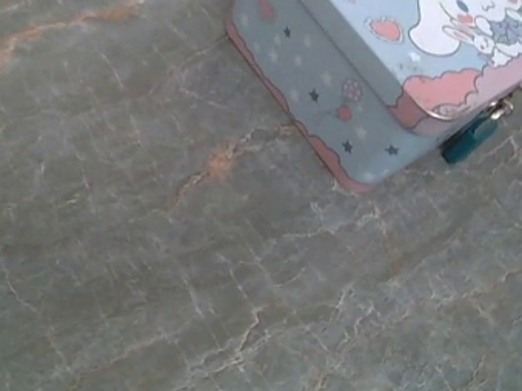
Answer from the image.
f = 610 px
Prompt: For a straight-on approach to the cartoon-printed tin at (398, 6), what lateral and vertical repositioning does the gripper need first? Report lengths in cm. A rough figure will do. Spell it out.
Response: Seven centimetres right, one centimetre up.

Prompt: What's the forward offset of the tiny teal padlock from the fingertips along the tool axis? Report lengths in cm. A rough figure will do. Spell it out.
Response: Twenty-three centimetres.

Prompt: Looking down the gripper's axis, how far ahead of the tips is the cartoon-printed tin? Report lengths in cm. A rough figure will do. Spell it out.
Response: Twenty-one centimetres.

